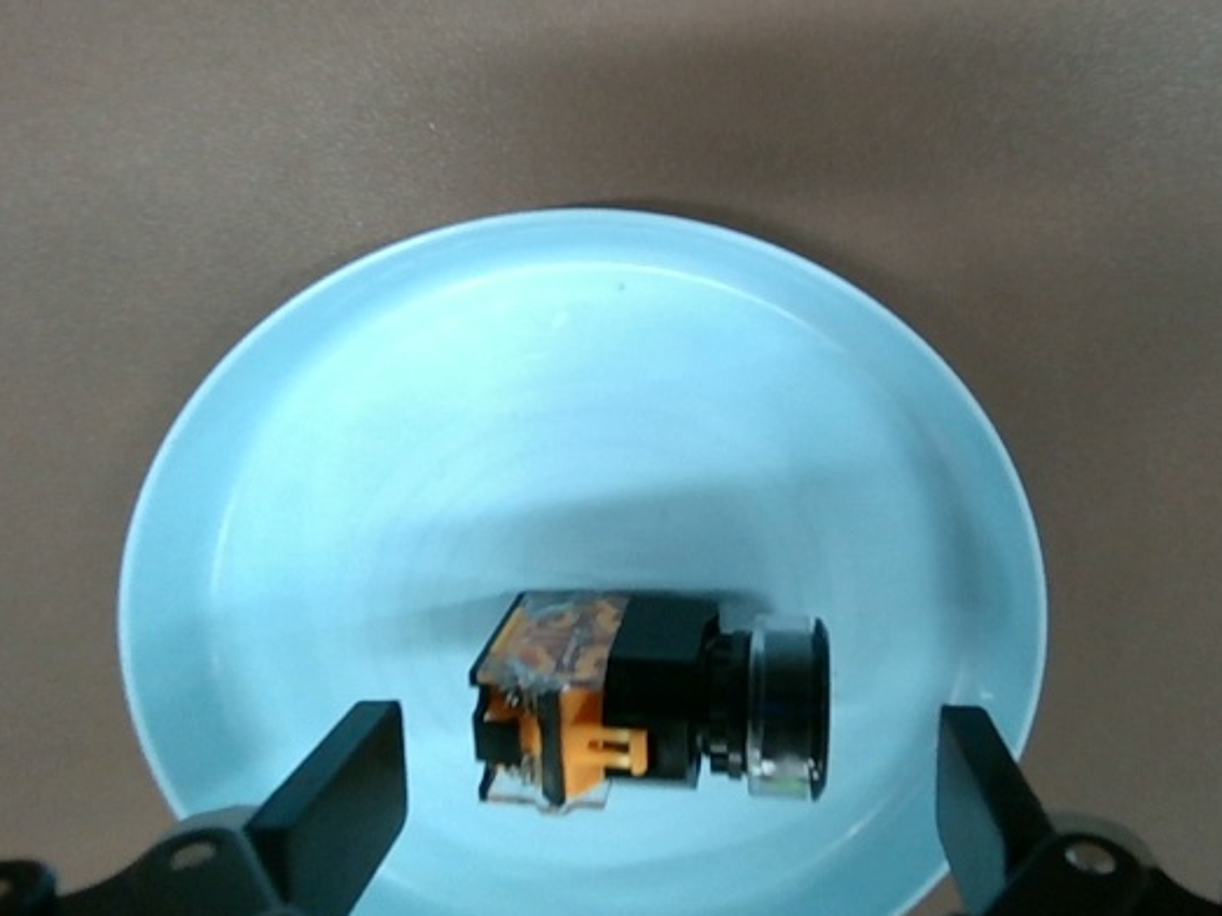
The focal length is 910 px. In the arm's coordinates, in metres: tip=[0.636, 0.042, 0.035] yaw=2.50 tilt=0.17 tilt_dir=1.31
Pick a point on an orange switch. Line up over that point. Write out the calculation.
Orange switch: pixel (653, 695)
Where the gripper would land: (670, 751)
Error right in the picture ~ -0.003 m
Error up in the picture ~ 0.010 m
Picture right, in the arm's axes = (cos(yaw), sin(yaw)) = (cos(2.50), sin(2.50)) = (-0.801, 0.598)
Picture up, in the arm's axes = (-sin(yaw), cos(yaw)) = (-0.598, -0.801)
Move = error right * picture right + error up * picture up = -0.003 * (-0.801, 0.598) + 0.010 * (-0.598, -0.801) = (-0.004, -0.010) m
Goal = tip + move = (0.636, 0.042) + (-0.004, -0.010) = (0.632, 0.032) m
Length of the move = sqrt((-0.004)**2 + (-0.010)**2) = 0.011 m
Lined up before the move (within 0.02 m)? 0.011 < 0.02, so yes
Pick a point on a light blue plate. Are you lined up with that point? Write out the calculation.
Light blue plate: pixel (557, 403)
Where the gripper would land: (670, 751)
Error right in the picture ~ -0.020 m
Error up in the picture ~ 0.059 m
Picture right, in the arm's axes = (cos(yaw), sin(yaw)) = (cos(2.50), sin(2.50)) = (-0.801, 0.598)
Picture up, in the arm's axes = (-sin(yaw), cos(yaw)) = (-0.598, -0.801)
Move = error right * picture right + error up * picture up = -0.020 * (-0.801, 0.598) + 0.059 * (-0.598, -0.801) = (-0.019, -0.059) m
Goal = tip + move = (0.636, 0.042) + (-0.019, -0.059) = (0.617, -0.017) m
Length of the move = sqrt((-0.019)**2 + (-0.059)**2) = 0.062 m
Lined up (within 0.02 m)? 0.062 >= 0.02, so no
